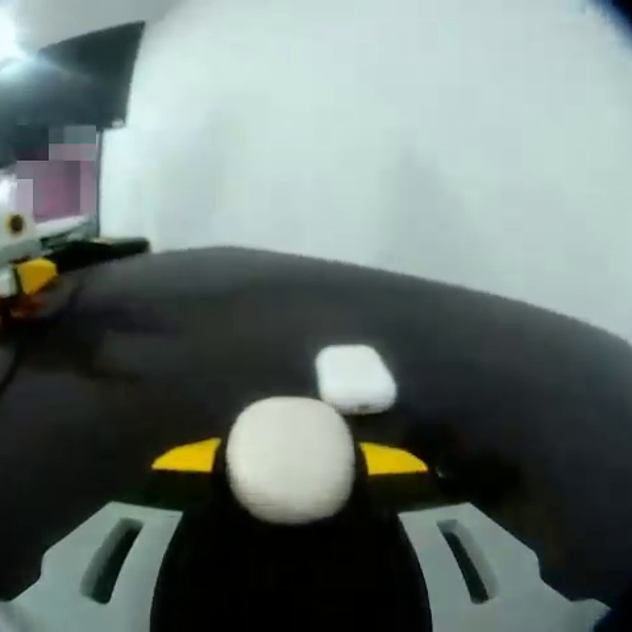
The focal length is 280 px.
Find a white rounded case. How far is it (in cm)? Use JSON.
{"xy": [356, 378], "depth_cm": 15.3}
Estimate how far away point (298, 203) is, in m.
0.692
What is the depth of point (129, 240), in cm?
123.4
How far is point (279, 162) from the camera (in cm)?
68.3
